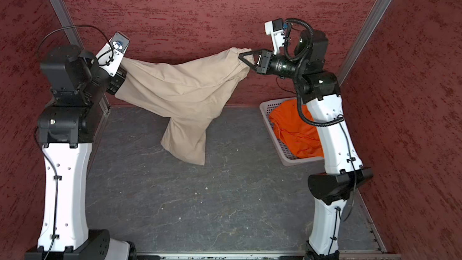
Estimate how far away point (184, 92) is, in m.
0.72
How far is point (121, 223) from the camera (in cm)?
85.3
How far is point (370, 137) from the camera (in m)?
0.92
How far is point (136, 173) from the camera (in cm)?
97.9
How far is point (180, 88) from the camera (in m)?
0.71
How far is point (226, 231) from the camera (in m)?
0.83
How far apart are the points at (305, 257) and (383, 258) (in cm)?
33.2
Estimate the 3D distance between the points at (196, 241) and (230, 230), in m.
0.13
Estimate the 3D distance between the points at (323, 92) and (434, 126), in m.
0.42
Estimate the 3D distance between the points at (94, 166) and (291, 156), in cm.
88.4
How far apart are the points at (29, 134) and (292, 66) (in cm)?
82.2
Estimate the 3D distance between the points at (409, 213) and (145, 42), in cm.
115.0
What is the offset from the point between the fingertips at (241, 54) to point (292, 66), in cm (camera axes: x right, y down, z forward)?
12.1, 5.9, -8.4
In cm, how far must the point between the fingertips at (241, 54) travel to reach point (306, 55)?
19.9
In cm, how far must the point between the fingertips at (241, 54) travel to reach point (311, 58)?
21.0
